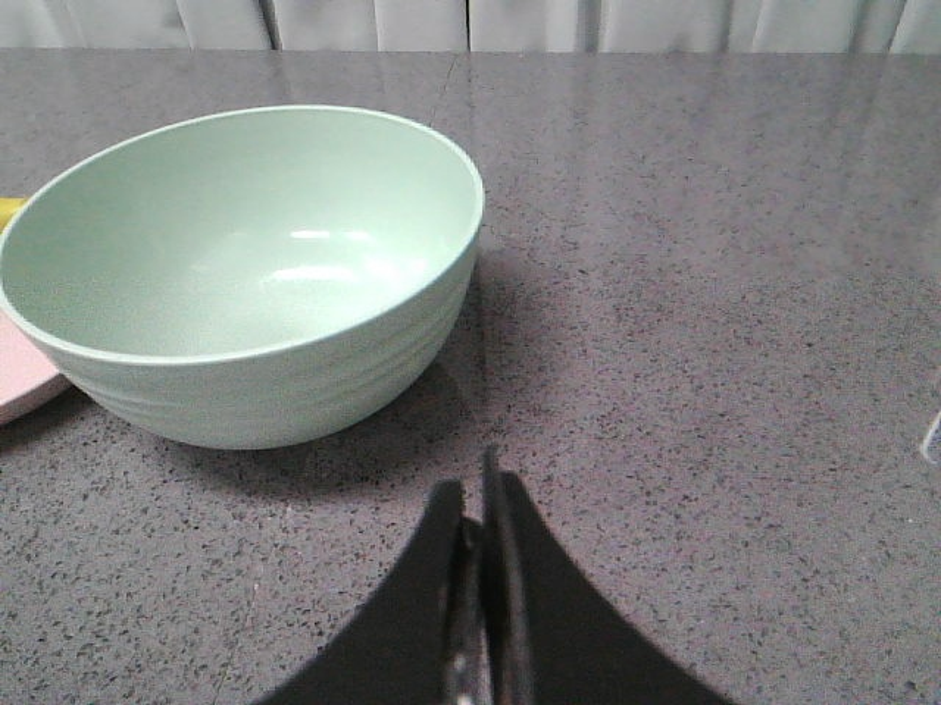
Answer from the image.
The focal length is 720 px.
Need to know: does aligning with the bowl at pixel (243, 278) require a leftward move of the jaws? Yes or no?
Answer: yes
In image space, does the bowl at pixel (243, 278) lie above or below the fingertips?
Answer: above
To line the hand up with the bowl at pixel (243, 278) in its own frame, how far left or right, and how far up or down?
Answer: 0.125 m left, 0.037 m down
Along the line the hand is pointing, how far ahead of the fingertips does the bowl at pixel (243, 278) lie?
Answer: roughly 0.278 m
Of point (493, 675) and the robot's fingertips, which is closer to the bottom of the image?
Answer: point (493, 675)
